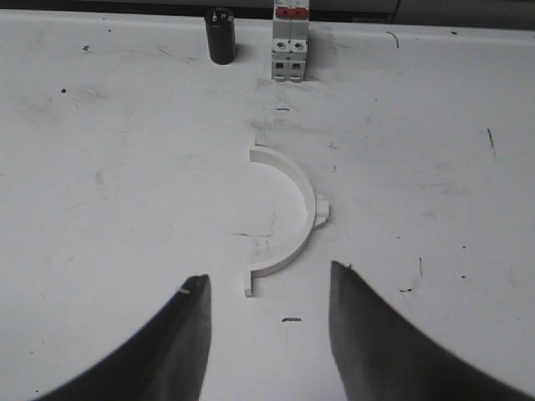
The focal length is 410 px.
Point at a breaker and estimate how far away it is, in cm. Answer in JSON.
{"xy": [288, 54], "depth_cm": 41.9}
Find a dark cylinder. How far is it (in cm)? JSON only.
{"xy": [218, 18], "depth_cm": 42.4}
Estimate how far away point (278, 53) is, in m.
0.419
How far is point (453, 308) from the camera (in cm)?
33.5
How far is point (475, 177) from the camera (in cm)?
39.5
